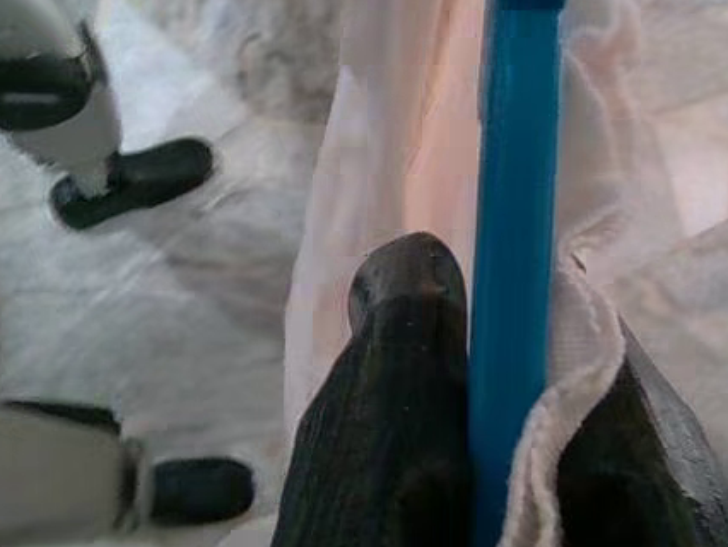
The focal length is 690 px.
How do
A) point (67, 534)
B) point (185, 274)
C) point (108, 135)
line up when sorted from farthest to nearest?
point (185, 274)
point (108, 135)
point (67, 534)

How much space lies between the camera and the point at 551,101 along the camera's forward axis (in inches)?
2.63

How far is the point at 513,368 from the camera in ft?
0.20

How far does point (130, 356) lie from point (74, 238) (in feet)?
0.51

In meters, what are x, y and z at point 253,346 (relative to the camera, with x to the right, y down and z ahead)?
(-0.122, 0.081, 0.794)

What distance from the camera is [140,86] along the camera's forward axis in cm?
87.7

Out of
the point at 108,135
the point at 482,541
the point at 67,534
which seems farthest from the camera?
the point at 108,135

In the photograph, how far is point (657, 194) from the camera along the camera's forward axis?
83.7 cm

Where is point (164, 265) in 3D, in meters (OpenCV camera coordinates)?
(-0.227, -0.009, 0.816)

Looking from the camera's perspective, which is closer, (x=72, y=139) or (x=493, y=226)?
(x=493, y=226)

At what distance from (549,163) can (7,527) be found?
0.37m

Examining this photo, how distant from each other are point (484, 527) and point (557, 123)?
0.127ft

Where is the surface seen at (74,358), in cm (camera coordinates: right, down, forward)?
(-31.6, 9.2, 79.2)

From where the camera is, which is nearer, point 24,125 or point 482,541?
point 482,541

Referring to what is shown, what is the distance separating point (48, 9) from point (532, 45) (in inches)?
17.97

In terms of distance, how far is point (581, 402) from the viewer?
6.0 cm

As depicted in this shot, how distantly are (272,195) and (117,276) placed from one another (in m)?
0.20

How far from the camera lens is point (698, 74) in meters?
0.88

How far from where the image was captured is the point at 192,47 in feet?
2.93

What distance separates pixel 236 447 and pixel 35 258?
0.32 m

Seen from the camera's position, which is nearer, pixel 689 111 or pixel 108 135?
pixel 108 135

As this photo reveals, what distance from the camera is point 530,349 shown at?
0.06 meters

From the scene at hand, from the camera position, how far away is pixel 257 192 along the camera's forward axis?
0.84 metres
